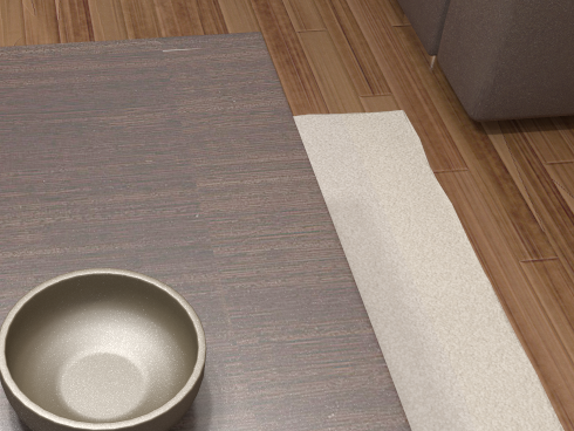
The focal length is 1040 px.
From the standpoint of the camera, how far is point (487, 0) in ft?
7.36

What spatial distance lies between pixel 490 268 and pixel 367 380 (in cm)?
102

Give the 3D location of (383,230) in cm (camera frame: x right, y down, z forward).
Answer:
(20, 3, 218)

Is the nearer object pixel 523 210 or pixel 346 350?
pixel 346 350

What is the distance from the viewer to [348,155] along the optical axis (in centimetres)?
234

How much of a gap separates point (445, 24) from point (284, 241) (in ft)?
4.23

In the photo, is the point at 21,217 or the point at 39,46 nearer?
the point at 21,217

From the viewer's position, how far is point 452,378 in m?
1.91

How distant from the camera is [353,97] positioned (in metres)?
2.51

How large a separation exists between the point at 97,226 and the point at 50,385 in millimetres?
268

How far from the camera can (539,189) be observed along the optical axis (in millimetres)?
2339

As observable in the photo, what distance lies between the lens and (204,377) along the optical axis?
3.78ft

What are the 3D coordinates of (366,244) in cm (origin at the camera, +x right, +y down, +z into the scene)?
(16, 6, 214)

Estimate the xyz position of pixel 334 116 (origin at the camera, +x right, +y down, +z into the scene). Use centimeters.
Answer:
(11, -23, 244)

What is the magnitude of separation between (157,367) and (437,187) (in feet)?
4.16

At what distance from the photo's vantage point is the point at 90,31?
261 centimetres

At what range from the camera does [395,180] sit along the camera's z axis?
7.52ft

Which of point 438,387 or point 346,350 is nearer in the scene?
point 346,350

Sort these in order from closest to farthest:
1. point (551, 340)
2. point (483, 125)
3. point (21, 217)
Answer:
point (21, 217) < point (551, 340) < point (483, 125)

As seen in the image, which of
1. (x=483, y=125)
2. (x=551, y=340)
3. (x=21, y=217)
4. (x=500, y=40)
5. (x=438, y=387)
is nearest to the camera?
(x=21, y=217)

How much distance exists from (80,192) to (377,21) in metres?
1.58

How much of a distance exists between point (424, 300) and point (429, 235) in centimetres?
18

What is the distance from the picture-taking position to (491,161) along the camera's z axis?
2394 mm
